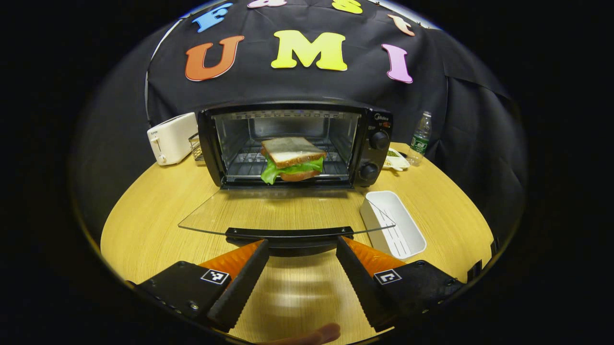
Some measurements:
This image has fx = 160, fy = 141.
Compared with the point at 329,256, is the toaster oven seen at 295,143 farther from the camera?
Yep
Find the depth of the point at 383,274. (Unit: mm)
64 mm
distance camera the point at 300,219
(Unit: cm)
24.3 cm
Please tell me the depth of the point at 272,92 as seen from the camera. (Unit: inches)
21.0 in
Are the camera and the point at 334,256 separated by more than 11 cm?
Yep
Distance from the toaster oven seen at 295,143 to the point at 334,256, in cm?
23.8 cm
